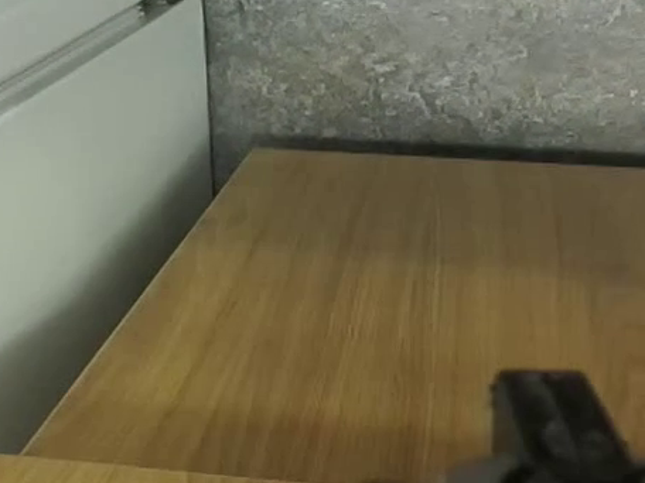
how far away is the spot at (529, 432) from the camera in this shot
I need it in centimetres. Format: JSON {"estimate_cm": 14.3}
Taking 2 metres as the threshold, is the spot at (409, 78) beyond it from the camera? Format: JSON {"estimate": false}
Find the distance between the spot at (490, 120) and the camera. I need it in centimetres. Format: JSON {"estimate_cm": 108.2}
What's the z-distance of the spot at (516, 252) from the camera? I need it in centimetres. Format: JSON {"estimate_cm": 78.7}
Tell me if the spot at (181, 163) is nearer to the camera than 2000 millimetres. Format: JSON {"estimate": true}
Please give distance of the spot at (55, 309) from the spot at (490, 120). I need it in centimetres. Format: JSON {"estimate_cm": 52.7}
